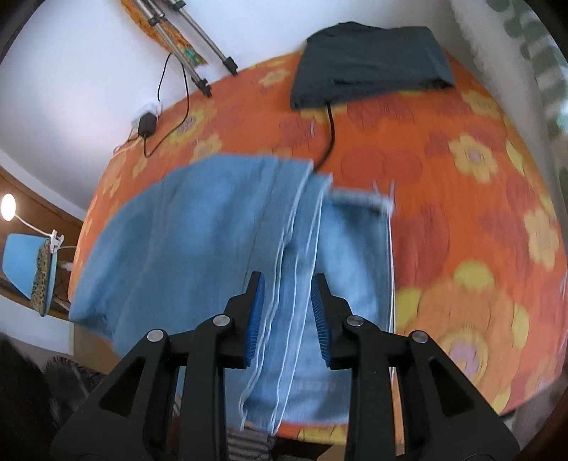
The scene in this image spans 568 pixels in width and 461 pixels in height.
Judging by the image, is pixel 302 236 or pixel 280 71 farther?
pixel 280 71

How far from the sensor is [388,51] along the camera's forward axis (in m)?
0.213

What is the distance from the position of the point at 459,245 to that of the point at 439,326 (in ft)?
0.233

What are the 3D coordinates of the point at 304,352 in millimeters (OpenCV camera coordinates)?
(15, 94, 143)

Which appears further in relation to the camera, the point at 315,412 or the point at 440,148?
the point at 440,148

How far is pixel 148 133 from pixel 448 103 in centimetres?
65.9

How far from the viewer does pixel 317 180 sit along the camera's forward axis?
0.173 meters

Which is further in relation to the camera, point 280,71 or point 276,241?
point 280,71

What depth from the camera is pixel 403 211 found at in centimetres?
17.6

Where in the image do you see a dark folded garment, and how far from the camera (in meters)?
(369, 60), 0.224 meters

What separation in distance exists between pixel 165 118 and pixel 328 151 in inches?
20.48

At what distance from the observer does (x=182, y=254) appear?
0.651 feet

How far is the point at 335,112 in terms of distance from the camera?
254 millimetres

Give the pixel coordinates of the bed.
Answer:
(461, 117)

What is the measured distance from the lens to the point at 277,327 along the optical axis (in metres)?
0.150

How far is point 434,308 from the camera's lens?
0.135 metres

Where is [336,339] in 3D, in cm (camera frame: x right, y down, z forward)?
(1.9, 4.2, 7.1)

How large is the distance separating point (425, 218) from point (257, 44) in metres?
0.496

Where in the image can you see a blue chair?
(25, 262)

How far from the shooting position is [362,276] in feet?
0.497

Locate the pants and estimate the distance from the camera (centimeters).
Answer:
[199, 227], 19.3 centimeters
